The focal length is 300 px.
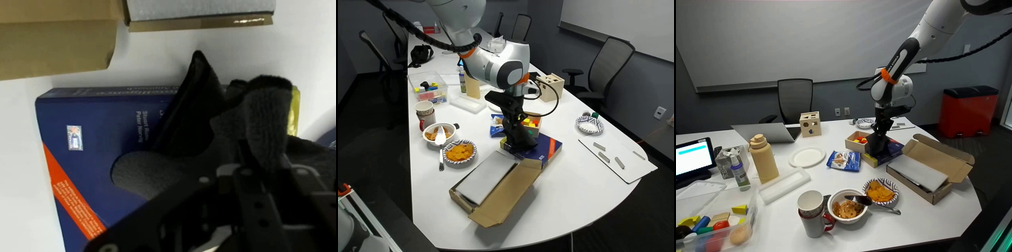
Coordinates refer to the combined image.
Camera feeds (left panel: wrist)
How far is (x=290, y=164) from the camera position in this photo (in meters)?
0.132

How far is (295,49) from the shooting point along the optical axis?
11.14 inches

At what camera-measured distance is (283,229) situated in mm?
83

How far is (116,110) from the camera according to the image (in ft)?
0.915

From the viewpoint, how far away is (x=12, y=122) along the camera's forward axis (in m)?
0.334

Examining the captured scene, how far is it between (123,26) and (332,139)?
9.89 inches

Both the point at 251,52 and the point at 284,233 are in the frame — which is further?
the point at 251,52

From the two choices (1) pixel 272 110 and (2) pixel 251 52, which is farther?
(2) pixel 251 52

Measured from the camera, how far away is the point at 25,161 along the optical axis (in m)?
0.351

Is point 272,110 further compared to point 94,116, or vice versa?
point 94,116

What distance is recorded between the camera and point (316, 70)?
0.948 feet

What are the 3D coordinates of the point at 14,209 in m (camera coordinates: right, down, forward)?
(-0.182, 0.100, 0.377)

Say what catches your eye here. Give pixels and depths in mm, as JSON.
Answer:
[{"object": "dark blue book", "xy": [93, 118], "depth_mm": 283}]

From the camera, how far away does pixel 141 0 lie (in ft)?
0.773

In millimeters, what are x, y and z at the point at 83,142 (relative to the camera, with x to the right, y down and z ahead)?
(-79, 15, 292)

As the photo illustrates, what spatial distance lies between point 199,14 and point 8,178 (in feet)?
0.936

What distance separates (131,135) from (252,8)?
15.5 cm
